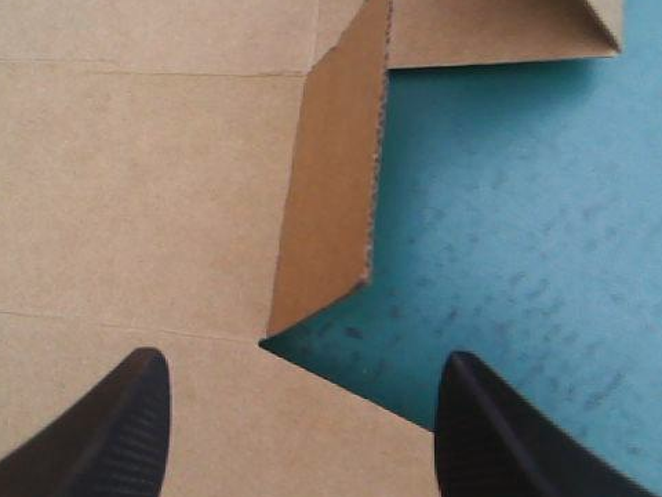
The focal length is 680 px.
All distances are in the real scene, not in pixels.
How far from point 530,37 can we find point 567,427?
126 mm

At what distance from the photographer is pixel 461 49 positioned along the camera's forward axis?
9.29 inches

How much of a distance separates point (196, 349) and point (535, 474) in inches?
6.66

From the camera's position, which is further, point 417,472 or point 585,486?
point 417,472

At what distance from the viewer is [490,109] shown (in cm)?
23.3

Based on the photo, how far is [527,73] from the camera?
0.233m

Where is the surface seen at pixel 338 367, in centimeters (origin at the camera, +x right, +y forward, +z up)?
(0.2, 23.0, -4.0)

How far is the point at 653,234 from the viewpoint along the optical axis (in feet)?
0.719

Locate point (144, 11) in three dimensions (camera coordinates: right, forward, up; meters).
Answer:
(-0.073, 0.260, 0.092)

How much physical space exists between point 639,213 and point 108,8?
0.207 meters

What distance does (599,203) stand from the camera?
0.223 m

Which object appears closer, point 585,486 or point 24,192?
point 585,486

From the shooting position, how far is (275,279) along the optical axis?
0.773 ft

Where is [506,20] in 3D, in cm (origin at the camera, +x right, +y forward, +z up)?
(6.0, 23.5, 7.8)

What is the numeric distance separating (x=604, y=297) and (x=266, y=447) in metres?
0.118

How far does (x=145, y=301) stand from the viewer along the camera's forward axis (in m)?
0.243

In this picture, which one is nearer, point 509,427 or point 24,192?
point 509,427

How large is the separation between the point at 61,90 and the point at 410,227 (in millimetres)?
146

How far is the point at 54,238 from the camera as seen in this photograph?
0.253 m

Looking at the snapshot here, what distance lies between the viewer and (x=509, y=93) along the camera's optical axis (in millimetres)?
233

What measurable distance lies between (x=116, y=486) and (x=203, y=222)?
0.519 ft
